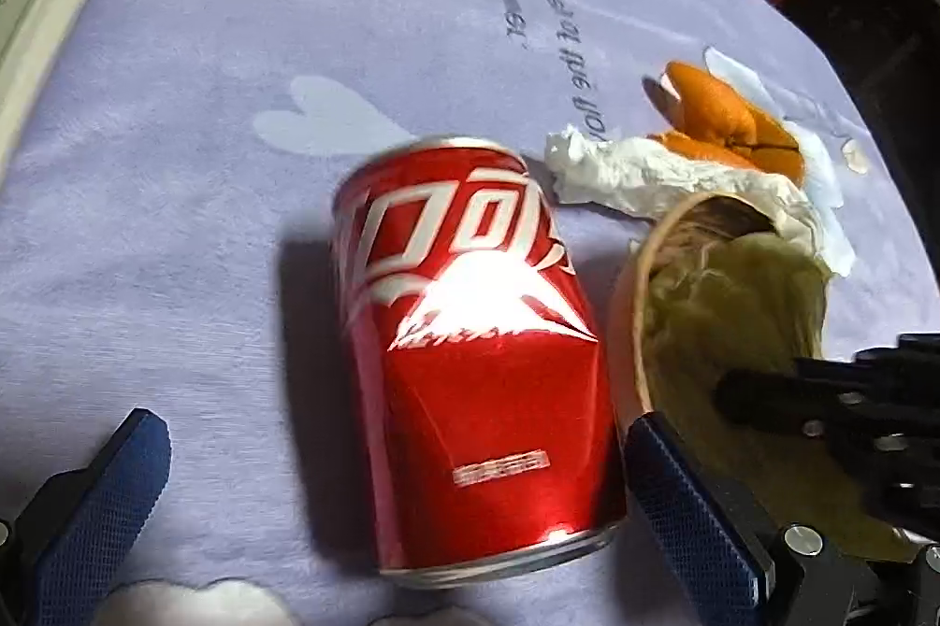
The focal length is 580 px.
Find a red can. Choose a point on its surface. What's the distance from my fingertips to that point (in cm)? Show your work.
Where the fingertips would meet: at (392, 411), depth ≈ 13.1 cm
Red can: at (474, 344), depth ≈ 11.1 cm
Ahead = object depth - fingertip depth = 11.1 - 13.1 = -2.0 cm
Right of the fingertips ≈ 1.6 cm
Down from the fingertips ≈ -1.9 cm
Total distance = sqrt(ahead^2 + right^2 + down^2) = sqrt((-2.0)^2 + 1.6^2 + (-1.9)^2) = 3.2 cm
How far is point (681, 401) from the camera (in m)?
0.16
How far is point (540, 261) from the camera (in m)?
0.12
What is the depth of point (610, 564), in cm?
14.5
